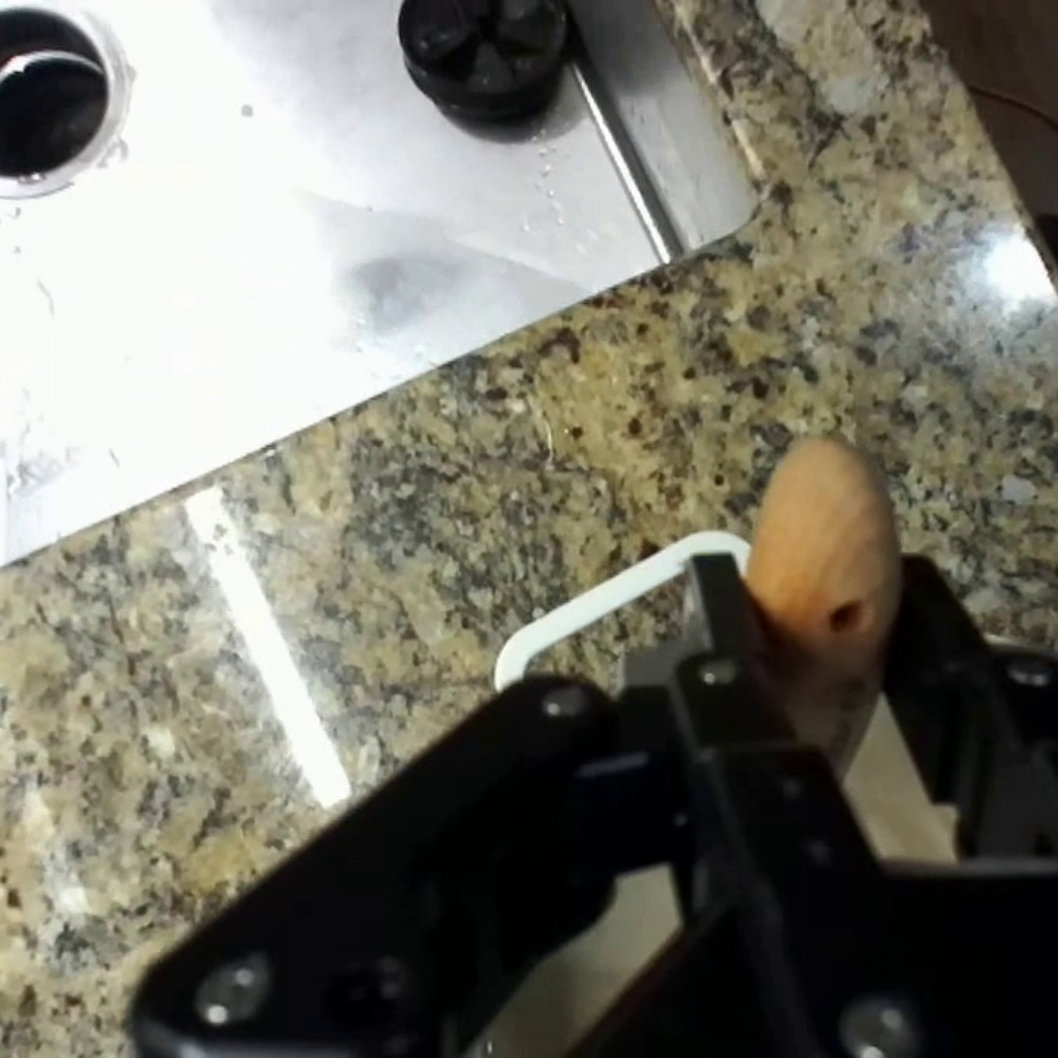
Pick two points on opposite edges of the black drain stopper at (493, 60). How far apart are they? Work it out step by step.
True span ≈ 7.8 cm
Endpoints: (406, 60), (565, 60)
Span in pixels = 565 − 406 = 159 px
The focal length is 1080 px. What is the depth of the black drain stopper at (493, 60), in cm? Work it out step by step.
Depth = focal length × true span ÷ span in pixels = 1080 × 7.8 ÷ 159 = 53.0 cm
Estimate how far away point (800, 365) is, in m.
0.400
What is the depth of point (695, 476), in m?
0.394
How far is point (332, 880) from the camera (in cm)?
9.7
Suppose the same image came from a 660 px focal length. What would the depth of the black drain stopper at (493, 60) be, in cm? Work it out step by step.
Depth = focal length × true span ÷ span in pixels = 660 × 7.8 ÷ 159 = 32.4 cm
